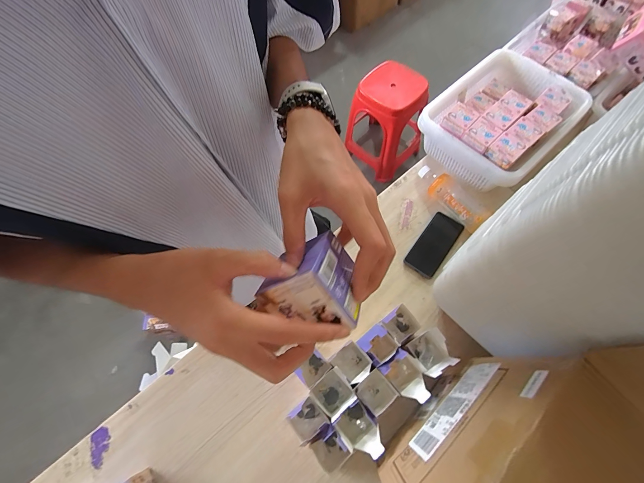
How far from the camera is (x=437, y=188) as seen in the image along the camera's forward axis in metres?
0.718

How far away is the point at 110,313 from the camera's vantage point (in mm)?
1709

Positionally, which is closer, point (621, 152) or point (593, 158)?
point (621, 152)

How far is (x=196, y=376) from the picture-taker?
0.639 m

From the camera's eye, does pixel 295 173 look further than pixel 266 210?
No

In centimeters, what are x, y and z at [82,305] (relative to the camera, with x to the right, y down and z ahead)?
(-135.3, 36.4, 166.1)

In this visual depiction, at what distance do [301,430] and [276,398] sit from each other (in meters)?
0.085

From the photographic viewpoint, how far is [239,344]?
214 mm

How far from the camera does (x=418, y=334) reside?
1.944 ft

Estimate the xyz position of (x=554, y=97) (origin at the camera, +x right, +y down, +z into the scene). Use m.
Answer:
(0.536, -0.331, 0.678)

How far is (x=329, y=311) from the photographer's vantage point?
0.212 meters

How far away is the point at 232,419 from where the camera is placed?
600 mm

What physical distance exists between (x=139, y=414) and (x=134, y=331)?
4.399ft

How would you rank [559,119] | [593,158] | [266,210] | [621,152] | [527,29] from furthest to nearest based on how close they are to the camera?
[527,29], [559,119], [266,210], [593,158], [621,152]

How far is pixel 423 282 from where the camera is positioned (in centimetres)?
67.8

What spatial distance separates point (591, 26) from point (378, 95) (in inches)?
28.73

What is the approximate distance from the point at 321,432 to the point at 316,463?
0.102 meters

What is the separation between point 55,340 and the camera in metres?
1.525

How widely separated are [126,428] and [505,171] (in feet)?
3.097

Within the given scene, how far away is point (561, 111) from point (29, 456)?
8.032 feet

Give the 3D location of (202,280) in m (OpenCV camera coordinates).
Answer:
(-0.085, 0.028, 0.210)

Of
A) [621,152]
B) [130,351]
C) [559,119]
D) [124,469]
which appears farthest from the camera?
[130,351]

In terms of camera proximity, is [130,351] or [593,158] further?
[130,351]
